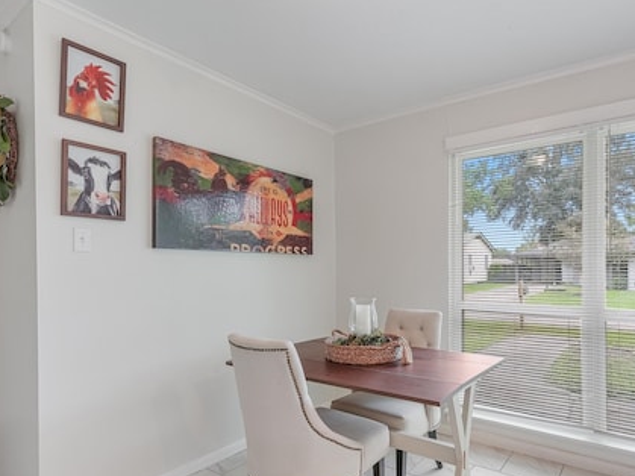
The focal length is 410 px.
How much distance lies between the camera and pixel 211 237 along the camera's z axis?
8.76 feet

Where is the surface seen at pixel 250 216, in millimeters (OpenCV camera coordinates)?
(-431, -143, 2902)

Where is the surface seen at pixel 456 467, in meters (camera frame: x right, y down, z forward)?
(0.58, 0.96, 1.57)

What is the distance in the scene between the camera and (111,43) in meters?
2.32

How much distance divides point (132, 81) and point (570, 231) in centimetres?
267

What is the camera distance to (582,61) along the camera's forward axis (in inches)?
89.2

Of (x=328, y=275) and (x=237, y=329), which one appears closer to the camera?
(x=237, y=329)

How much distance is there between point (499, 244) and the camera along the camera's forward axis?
2671mm

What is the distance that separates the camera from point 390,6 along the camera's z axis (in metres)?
1.95

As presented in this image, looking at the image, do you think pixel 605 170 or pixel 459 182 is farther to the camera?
pixel 459 182

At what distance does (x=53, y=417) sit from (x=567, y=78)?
3.32 meters

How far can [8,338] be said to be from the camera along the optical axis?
2.24m

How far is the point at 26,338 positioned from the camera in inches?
81.8

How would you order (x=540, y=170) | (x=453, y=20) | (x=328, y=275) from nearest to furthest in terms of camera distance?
1. (x=453, y=20)
2. (x=540, y=170)
3. (x=328, y=275)

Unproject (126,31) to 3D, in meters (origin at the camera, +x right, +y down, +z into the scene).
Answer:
(-0.96, -1.06, 2.35)

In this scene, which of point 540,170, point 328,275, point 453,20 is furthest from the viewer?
point 328,275

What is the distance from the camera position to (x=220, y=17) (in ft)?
7.09

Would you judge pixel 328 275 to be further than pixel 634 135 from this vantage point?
Yes

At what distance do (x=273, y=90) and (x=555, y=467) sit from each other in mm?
3063

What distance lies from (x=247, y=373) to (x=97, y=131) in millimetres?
1464

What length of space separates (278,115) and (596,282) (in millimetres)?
2482

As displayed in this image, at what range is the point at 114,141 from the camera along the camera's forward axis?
2.30 meters

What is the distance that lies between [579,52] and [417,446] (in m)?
2.31
